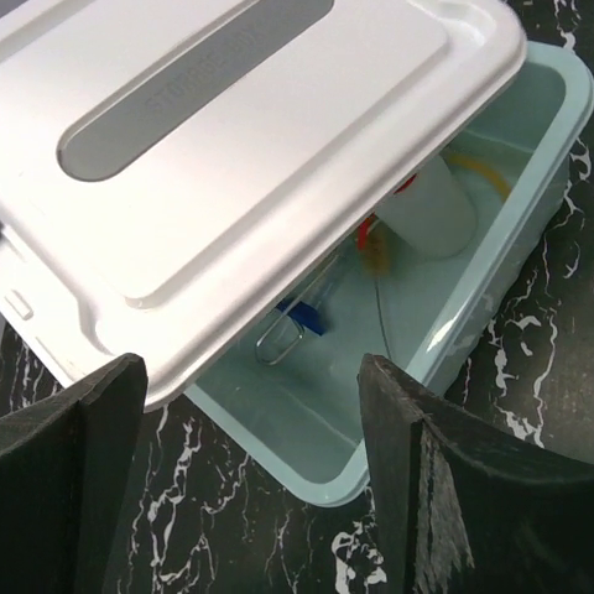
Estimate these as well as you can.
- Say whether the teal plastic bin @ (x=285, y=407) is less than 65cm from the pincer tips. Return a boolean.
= True
